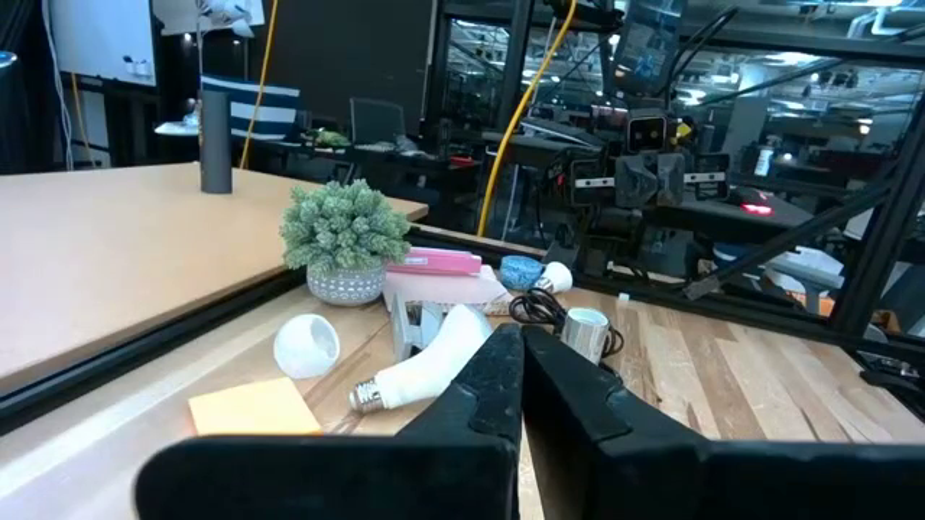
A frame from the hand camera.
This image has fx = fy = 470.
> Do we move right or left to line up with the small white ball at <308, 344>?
The small white ball at <308, 344>? left.
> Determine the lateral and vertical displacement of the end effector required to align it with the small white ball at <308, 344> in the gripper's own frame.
Shift 14.9 cm left and 14.9 cm down.
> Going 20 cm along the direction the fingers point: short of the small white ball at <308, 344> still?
Yes.
